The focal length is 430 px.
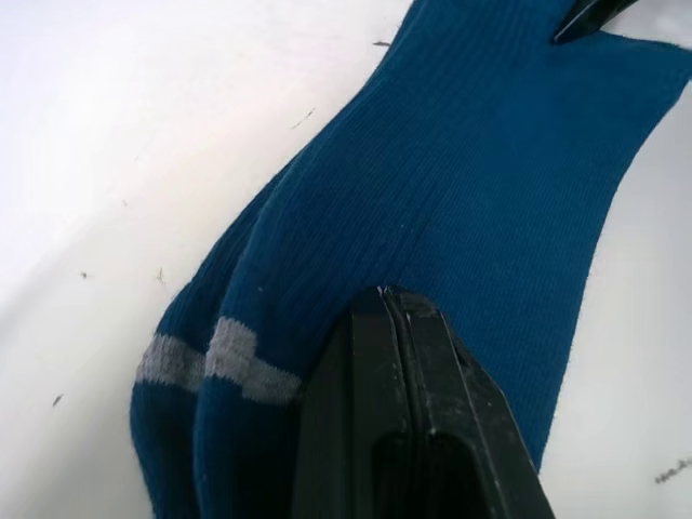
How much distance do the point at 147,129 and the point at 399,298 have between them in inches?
4.46

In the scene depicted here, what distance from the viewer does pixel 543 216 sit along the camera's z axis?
0.369ft

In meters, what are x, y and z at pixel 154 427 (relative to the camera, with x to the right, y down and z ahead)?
(-0.035, 0.032, 0.077)

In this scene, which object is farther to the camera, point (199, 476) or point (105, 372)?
point (105, 372)

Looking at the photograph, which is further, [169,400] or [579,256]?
[579,256]

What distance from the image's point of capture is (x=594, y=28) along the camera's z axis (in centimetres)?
14.0

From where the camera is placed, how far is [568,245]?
11.2cm

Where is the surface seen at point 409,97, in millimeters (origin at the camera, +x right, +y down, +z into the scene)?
(17, -44, 120)

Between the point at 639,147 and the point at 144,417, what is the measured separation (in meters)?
0.156

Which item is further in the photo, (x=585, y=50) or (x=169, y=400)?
(x=585, y=50)

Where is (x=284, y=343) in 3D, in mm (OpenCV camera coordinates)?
(-12, 17, 80)

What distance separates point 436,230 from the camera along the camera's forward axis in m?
0.104

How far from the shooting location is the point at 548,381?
98 millimetres

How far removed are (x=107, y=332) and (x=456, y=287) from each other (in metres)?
0.085

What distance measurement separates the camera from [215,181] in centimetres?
13.0

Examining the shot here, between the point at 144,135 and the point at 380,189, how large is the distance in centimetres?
8.8

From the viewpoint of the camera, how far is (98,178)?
0.132 metres

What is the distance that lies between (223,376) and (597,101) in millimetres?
136

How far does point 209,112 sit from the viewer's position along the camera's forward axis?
14.9 cm

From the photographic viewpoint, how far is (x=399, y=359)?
2.54 inches

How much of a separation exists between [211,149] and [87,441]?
0.090 meters

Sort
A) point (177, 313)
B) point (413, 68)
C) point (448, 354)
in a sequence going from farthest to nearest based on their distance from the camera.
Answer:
point (413, 68)
point (177, 313)
point (448, 354)

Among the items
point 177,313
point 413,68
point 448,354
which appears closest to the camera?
point 448,354
